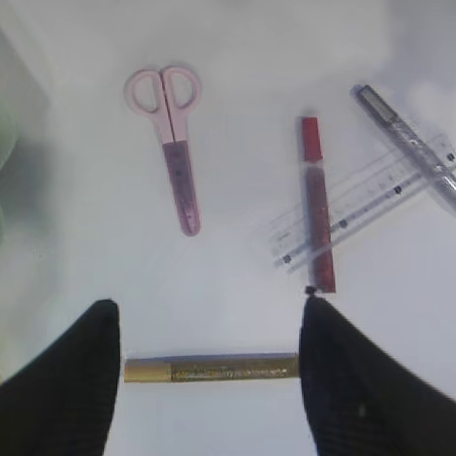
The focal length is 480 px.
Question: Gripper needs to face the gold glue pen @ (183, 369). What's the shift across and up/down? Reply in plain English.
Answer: Correction is 1.6 cm left and 15.3 cm down.

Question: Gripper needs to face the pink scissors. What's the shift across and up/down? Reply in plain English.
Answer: Correction is 2.9 cm left and 1.0 cm up.

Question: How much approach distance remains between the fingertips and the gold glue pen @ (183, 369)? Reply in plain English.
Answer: Roughly 17.1 cm ahead of the tips.

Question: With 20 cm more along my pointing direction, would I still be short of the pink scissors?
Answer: yes

